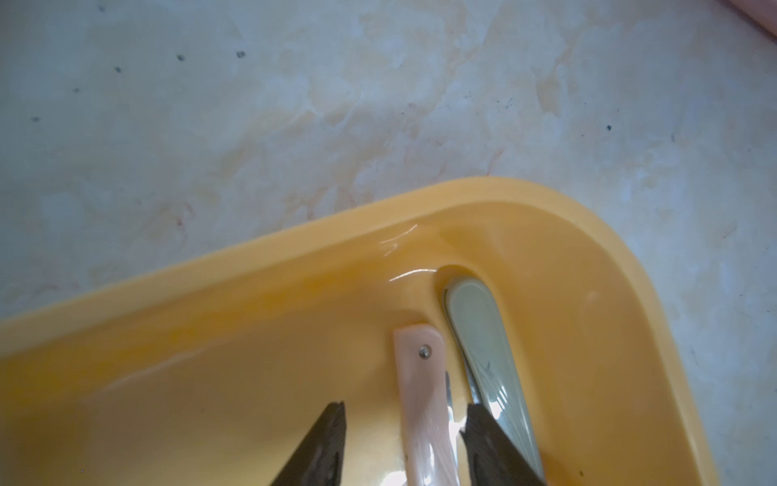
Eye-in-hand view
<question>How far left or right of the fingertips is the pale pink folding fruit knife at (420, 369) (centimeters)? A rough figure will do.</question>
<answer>right by 1</answer>
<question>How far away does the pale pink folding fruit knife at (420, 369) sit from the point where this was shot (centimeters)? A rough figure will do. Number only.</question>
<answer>10</answer>
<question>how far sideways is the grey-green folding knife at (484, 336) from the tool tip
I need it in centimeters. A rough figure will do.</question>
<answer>right by 3</answer>
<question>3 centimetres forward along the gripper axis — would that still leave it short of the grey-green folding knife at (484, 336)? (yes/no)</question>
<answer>No</answer>
